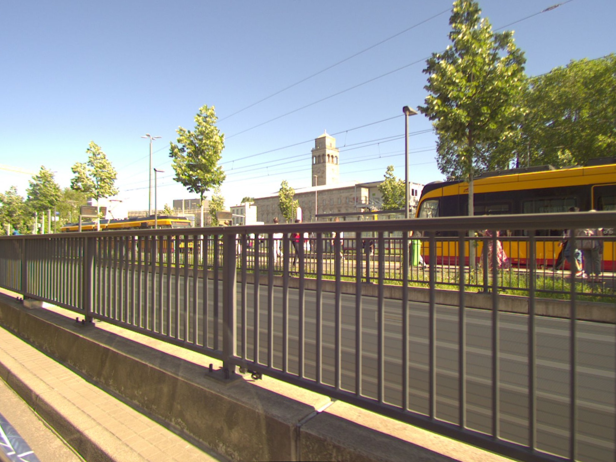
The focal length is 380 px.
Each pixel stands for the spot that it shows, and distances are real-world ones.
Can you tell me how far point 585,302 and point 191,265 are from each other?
10892 mm

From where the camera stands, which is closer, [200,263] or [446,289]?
[446,289]

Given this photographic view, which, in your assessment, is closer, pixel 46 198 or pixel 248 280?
pixel 248 280

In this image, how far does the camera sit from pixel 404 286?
8.16 m

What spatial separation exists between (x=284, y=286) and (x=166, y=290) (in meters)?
5.75

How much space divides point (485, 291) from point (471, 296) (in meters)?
0.39

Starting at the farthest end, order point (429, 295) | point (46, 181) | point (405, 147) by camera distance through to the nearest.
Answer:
point (46, 181)
point (405, 147)
point (429, 295)

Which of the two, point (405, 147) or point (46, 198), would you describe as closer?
point (405, 147)

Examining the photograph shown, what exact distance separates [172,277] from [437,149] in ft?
146

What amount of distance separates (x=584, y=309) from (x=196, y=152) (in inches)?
530

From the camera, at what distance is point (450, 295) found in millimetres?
7221

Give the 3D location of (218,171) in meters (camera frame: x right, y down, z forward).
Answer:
(-3.41, -2.22, 14.53)

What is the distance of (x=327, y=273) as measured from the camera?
10458 mm

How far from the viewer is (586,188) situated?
11183mm

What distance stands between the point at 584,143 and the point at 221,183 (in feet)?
126

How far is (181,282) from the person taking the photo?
1303 centimetres

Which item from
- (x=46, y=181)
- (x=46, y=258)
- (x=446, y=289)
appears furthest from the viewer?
(x=46, y=181)

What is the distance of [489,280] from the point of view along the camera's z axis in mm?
6920

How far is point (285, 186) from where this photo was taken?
3346cm

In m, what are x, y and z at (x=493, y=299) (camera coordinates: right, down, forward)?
(3.19, 1.15, 6.70)

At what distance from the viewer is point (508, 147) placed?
142 feet

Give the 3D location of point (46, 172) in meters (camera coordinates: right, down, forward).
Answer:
(-19.02, -4.13, 27.41)

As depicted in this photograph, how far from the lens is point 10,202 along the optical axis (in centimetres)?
3343
